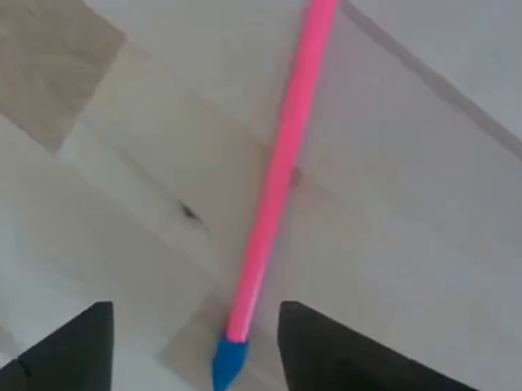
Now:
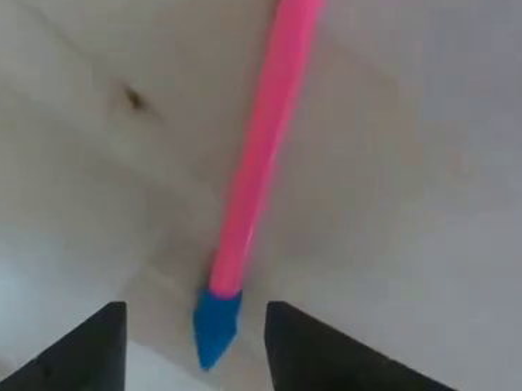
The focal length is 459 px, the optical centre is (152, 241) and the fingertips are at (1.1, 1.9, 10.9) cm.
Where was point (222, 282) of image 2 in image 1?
[234, 330]
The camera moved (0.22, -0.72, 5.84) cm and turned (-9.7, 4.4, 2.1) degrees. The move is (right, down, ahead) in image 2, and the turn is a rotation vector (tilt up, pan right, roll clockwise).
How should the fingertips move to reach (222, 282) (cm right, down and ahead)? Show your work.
In image 1: (234, 330)
Lens distortion: small
With the camera's turn undone = (234, 330) rotated by (9.7, -4.4, -2.1) degrees = (199, 248)
Parallax in y = 248 − 282 = -34 px
Pixels from centre = 248 − 241 = 7 px
Depth = (focal length × move down − pixels from centre × move ahead) / parallax = (459 × (-0.72) − 7 × 5.84) / (-34) = (-330.48 − 40.88) / (-34) = -371.36 / (-34) = 10.9 cm
Right of the camera = (x − centre x) × depth / focal length = (222 − 152) × 10.9 / 459 = 1.7 cm
Down from the camera = (y − centre y) × depth / focal length = (282 − 241) × 10.9 / 459 = 1.0 cm
Offset = (right, down, depth) − fingertips = (1.7, 1.0, 10.9) − (1.1, 1.9, 10.9) = (0.6, -0.9, 0.0) cm
Between the fingers? yes
